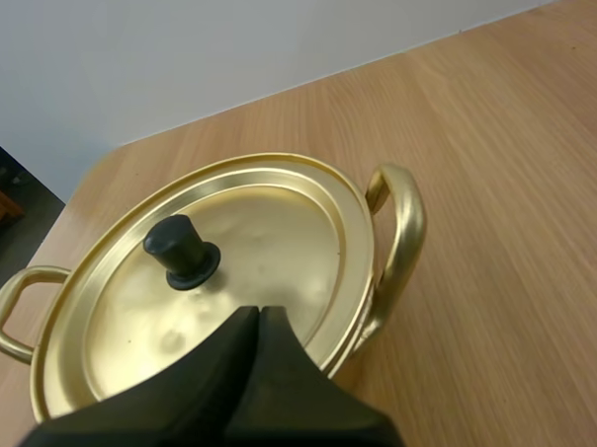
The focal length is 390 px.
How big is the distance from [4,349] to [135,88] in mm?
361

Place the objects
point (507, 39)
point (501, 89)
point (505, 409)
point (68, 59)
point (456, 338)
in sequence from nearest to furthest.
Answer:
point (505, 409)
point (456, 338)
point (501, 89)
point (507, 39)
point (68, 59)

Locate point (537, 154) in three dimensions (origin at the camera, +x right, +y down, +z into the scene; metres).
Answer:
(0.164, -0.047, 0.259)

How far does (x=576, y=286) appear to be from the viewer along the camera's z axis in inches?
7.49

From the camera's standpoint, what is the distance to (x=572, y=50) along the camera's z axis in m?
0.33

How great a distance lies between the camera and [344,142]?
1.140 ft

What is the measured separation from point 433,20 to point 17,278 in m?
0.43

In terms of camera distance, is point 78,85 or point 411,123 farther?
point 78,85

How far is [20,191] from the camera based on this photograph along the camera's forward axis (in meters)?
2.22

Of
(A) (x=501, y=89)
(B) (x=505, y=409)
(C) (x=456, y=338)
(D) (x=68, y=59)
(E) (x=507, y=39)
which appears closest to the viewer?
(B) (x=505, y=409)

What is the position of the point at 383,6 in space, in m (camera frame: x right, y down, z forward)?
(0.089, -0.228, 0.398)

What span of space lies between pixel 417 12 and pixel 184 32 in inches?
9.84

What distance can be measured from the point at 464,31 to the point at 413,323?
0.36 meters

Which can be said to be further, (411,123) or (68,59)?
(68,59)

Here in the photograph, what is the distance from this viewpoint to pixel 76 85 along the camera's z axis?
45.3 centimetres

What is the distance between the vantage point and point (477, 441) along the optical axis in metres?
0.16

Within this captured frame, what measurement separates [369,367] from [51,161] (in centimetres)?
52.4

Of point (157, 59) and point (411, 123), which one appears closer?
point (411, 123)

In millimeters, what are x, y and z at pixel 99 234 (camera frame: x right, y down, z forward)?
(-198, 11, 383)

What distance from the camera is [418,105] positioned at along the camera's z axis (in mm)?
348

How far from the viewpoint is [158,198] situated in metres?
0.24

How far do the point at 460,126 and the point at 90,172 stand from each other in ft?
1.45

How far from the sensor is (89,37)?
415mm
